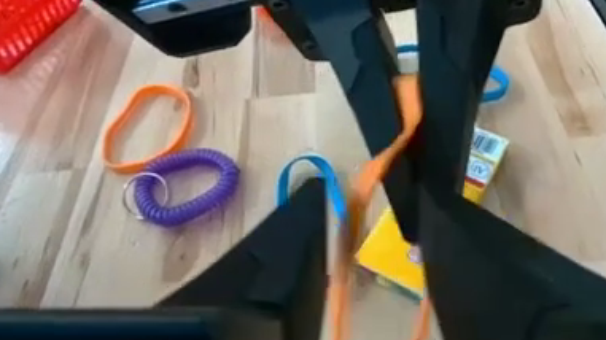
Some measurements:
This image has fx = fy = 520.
left or right the yellow box @ <387, 256>	Right.
depth at the purple coil @ <167, 216>	25.4 cm.
the purple coil @ <167, 216> L/R	Left.
